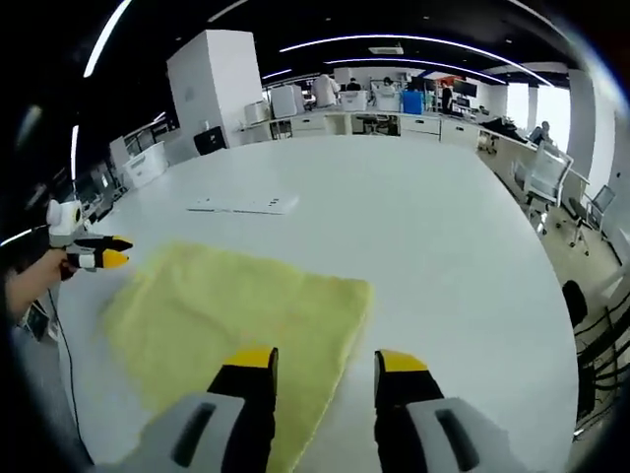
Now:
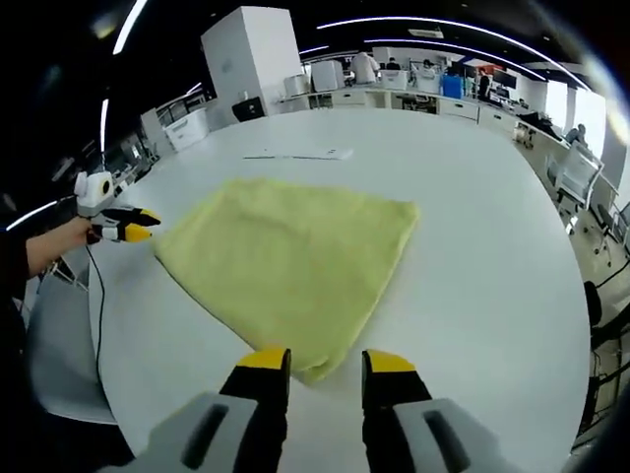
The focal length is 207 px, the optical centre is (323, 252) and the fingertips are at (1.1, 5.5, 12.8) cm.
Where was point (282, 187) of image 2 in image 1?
[216, 259]
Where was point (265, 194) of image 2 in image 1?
[196, 272]
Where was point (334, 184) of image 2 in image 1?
[272, 254]
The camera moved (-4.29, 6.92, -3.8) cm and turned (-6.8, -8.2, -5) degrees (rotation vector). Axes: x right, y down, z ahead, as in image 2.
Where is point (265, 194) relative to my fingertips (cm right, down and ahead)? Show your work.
Same point in image 1: (196, 272)
Lens distortion: too large to triangulate
Depth by eye: about 31.2 cm
Right of the camera: about -9.2 cm
Down from the camera: about -9.3 cm
From the fingertips = (right, down, depth) - fingertips = (-9.2, -9.3, 31.2) - (1.1, 5.5, 12.8) = (-10.3, -14.8, 18.4) cm
Would the fingertips close on that exact spot? no
